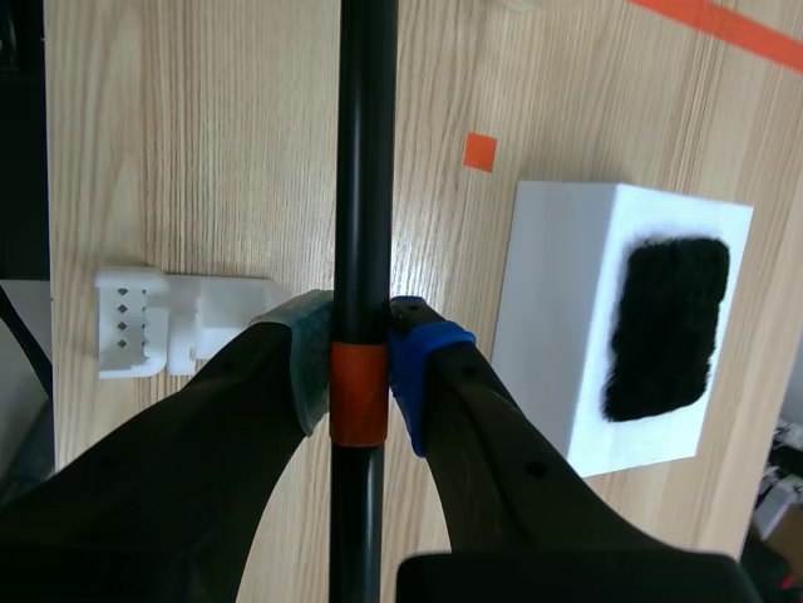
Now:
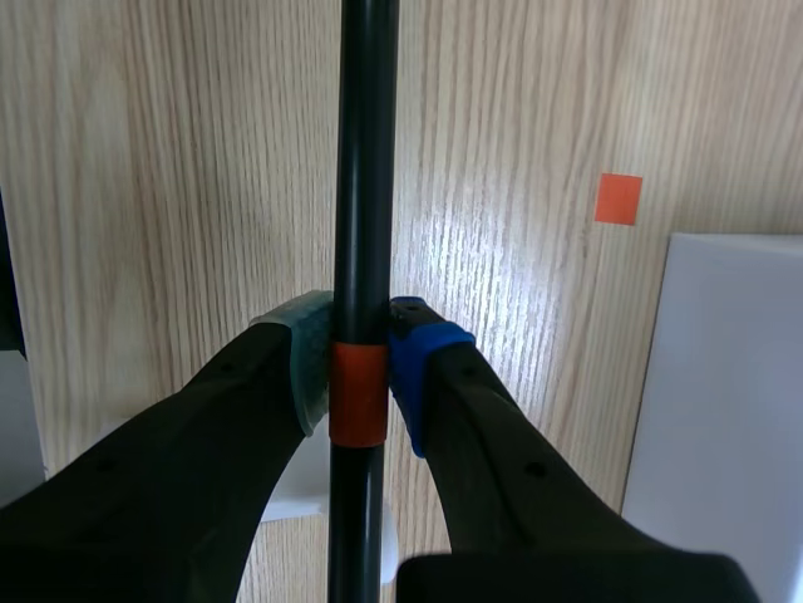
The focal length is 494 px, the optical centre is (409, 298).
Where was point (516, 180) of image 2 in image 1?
[408, 128]
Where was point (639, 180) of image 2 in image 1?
[494, 140]
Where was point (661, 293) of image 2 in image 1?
[512, 224]
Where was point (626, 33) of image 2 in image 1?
[484, 38]
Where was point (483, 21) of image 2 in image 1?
hidden
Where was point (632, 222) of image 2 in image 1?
[490, 170]
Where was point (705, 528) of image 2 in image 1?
[535, 383]
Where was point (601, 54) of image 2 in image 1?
[467, 50]
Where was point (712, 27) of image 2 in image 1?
[542, 42]
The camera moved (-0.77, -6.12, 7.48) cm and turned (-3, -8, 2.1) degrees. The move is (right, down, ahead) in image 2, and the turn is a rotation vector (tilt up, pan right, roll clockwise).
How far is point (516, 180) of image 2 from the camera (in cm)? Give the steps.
Match in image 1: (408, 128)
Lens distortion: small
Corrected for the turn = (408, 128) rotated by (3, 8, -2.1) degrees = (471, 96)
Disparity in y = 96 - 180 = -84 px
Pixels from centre = 96 - 298 = -202 px
Depth = (focal length * move down - pixels from centre * move ahead) / disparity = (494 * (-6.12) - (-202) * 7.48) / (-84) = (-3023.28 - (-1510.96)) / (-84) = -1512.32 / (-84) = 18.0 cm
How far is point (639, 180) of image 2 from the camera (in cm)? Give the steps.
Match in image 1: (494, 140)
Lens distortion: small
Corrected for the turn = (494, 140) rotated by (3, 8, -2.1) degrees = (563, 100)
Disparity in y = 100 - 180 = -80 px
Pixels from centre = 100 - 298 = -198 px
Depth = (focal length * move down - pixels from centre * move ahead) / disparity = (494 * (-6.12) - (-198) * 7.48) / (-80) = (-3023.28 - (-1481.04)) / (-80) = -1542.24 / (-80) = 19.3 cm
